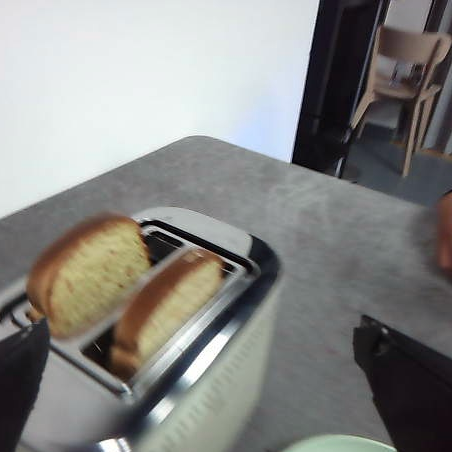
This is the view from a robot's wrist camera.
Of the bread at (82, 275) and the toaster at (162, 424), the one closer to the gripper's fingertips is the toaster.
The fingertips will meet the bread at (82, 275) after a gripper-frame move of 8.7 cm left, 6.5 cm down and 17.9 cm forward.
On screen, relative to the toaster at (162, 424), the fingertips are higher.
